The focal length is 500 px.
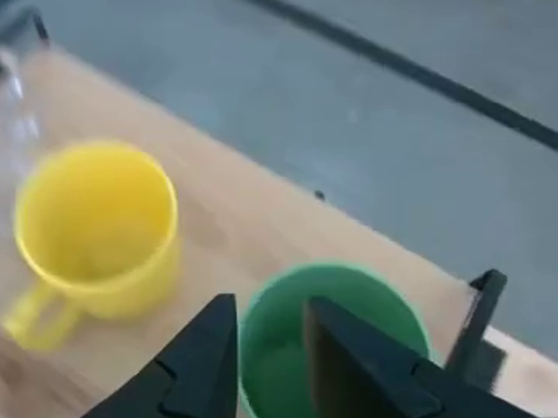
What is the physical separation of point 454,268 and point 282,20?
42.46 inches

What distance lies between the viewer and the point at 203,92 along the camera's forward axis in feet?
5.598

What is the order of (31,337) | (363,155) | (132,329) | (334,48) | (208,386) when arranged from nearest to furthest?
(208,386), (31,337), (132,329), (363,155), (334,48)

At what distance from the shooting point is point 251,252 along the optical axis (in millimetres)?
358

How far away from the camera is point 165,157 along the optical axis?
1.254 feet

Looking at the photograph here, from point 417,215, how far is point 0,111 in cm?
138.0

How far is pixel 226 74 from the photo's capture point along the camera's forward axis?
175.1cm

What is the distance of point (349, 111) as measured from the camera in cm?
174.3

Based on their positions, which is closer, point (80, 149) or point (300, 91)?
point (80, 149)

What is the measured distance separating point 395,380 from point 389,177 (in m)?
1.613

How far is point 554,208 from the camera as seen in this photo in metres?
1.681

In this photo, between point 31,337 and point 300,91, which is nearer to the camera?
point 31,337

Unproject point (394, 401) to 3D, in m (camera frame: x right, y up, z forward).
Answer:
(0.015, -0.025, 0.066)

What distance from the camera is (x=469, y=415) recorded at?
62 mm

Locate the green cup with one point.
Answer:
[391, 325]

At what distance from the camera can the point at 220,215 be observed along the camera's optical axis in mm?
367

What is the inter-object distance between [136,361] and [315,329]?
0.251 meters

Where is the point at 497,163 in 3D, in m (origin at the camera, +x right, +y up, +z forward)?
(0.717, 0.148, 1.727)
